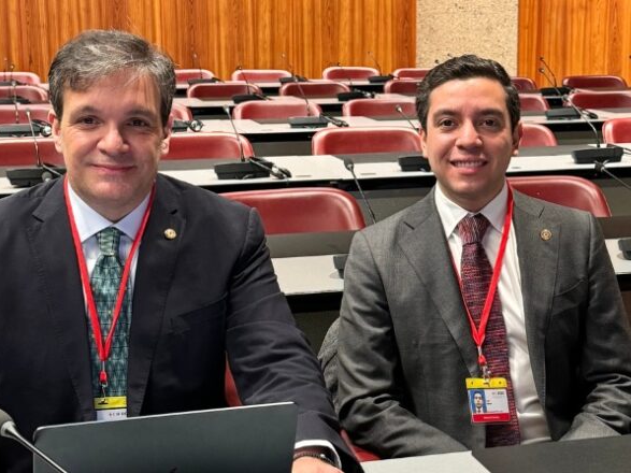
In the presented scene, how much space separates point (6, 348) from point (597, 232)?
124cm

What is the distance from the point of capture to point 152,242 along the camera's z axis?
6.66ft

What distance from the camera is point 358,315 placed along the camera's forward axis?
230cm

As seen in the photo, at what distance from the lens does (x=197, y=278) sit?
2040mm

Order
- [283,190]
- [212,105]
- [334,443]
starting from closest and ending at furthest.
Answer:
[334,443], [283,190], [212,105]

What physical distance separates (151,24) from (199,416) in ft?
38.8

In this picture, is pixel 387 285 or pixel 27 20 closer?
pixel 387 285

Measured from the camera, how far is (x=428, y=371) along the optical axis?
2287 millimetres

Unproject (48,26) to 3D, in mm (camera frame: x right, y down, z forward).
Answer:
(-3015, -2379, 12578)

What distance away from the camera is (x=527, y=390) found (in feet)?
7.42

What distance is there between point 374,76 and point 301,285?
7.87 metres

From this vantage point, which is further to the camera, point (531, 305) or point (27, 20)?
point (27, 20)

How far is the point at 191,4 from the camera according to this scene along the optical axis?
1294 centimetres

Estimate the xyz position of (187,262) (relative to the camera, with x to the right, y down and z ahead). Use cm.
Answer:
(-24, 5, 204)

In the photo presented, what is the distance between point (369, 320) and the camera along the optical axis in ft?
7.51

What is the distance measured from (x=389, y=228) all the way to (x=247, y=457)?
100cm

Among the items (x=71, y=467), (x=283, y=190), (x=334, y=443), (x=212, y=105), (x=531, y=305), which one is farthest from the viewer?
(x=212, y=105)

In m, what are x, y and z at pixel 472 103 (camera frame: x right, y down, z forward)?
(0.34, -0.29, 2.37)

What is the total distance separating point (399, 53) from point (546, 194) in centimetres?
1020

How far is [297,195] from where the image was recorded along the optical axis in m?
3.63

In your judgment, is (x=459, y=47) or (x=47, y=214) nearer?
(x=47, y=214)

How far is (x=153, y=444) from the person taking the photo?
4.67ft

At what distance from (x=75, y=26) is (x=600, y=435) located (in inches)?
445
